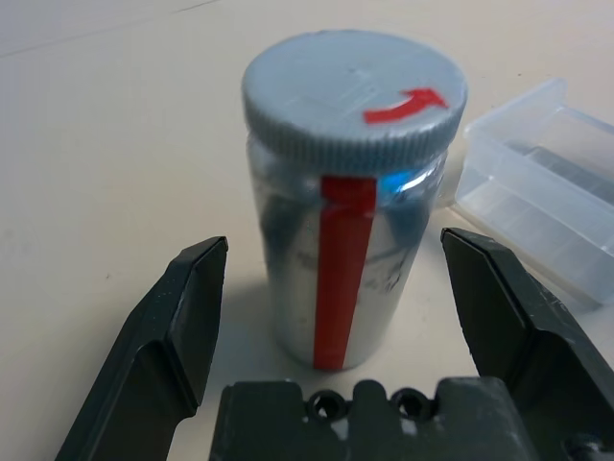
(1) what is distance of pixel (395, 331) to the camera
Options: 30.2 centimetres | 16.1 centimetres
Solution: 16.1 centimetres
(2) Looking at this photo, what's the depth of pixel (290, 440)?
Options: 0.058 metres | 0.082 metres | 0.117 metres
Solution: 0.058 metres
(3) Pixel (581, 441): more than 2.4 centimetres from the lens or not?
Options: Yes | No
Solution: Yes
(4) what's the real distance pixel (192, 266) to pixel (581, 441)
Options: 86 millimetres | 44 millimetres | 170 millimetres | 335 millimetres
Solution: 86 millimetres
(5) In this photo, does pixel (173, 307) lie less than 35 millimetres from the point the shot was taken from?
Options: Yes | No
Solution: No
